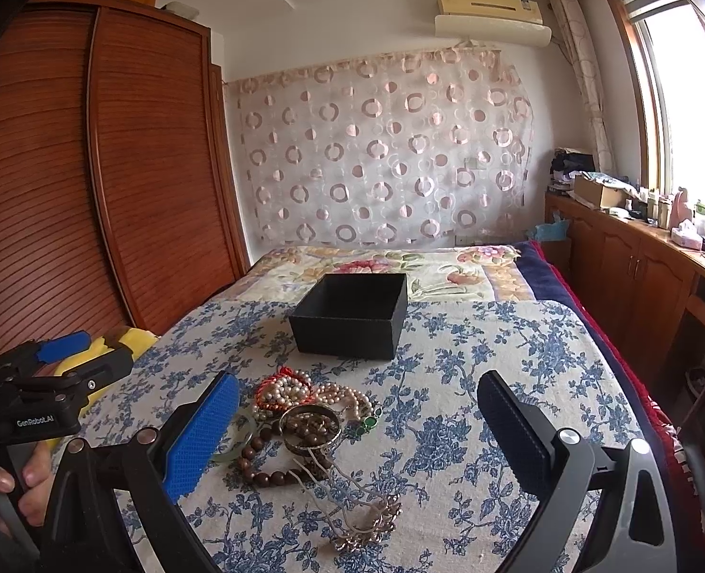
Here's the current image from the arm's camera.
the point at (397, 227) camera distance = 2.21 metres.
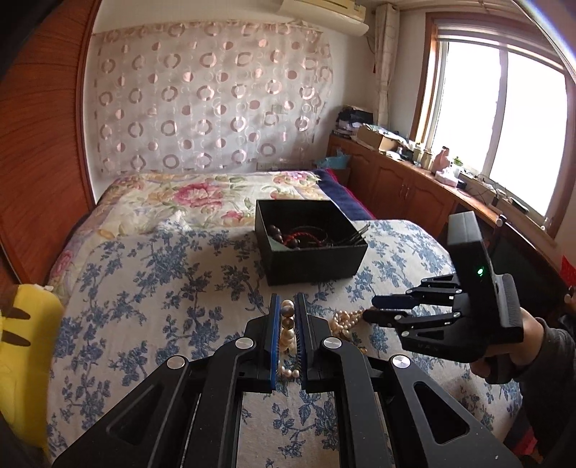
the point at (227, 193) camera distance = 1.14 metres.
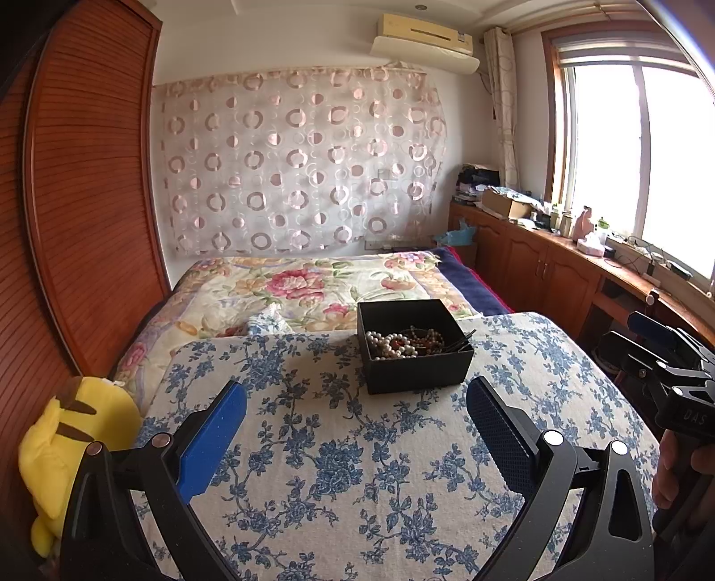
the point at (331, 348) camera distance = 0.40 metres.
